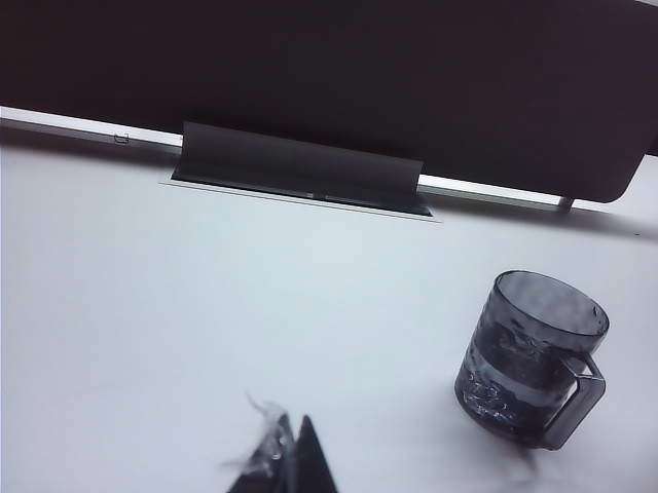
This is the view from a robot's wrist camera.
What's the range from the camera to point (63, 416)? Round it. That's 0.28 m.
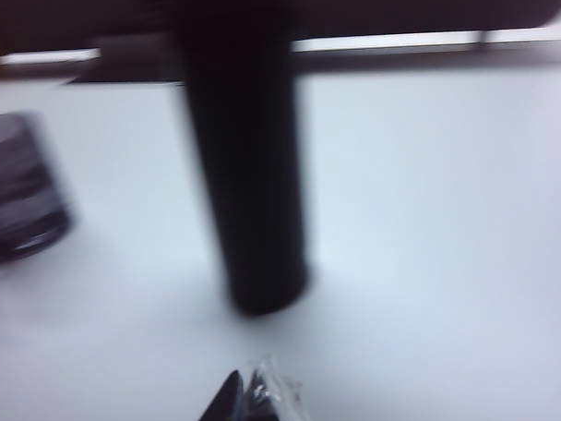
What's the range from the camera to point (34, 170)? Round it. That's 0.34 m.
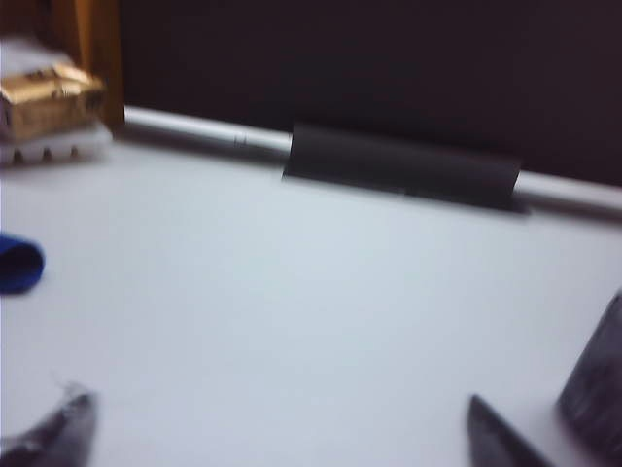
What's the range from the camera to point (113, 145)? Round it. That's 0.68 m.
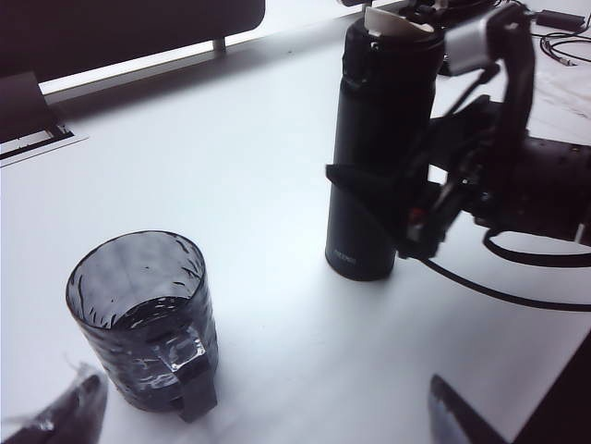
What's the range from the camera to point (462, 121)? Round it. That's 0.27 m.
